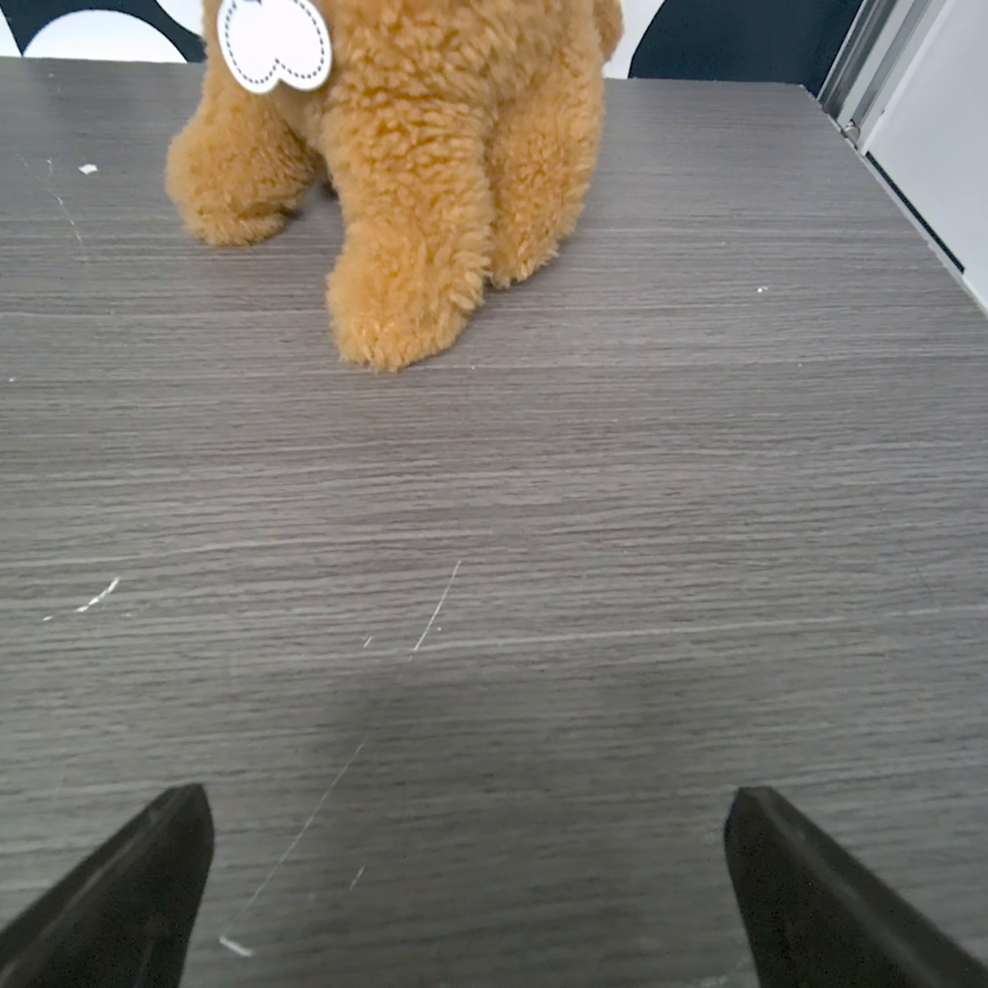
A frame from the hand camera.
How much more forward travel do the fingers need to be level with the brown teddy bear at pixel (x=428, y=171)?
About 13.7 centimetres.
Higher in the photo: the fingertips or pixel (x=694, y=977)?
The fingertips are higher in the photo.
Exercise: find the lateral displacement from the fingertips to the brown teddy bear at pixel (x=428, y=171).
Approximately 2.0 centimetres left.
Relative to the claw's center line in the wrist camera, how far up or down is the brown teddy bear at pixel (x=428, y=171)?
Around 9.5 centimetres up, I think.
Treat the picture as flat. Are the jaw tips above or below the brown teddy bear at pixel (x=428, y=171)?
In the picture, the jaw tips are below the brown teddy bear at pixel (x=428, y=171).
